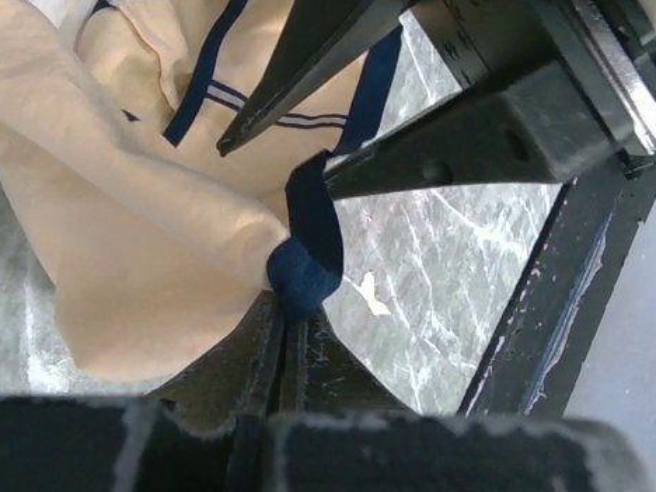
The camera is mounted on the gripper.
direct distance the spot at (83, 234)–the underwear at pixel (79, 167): 1.6 inches
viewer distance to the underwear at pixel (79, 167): 5.4 inches
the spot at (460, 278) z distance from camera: 15.9 inches
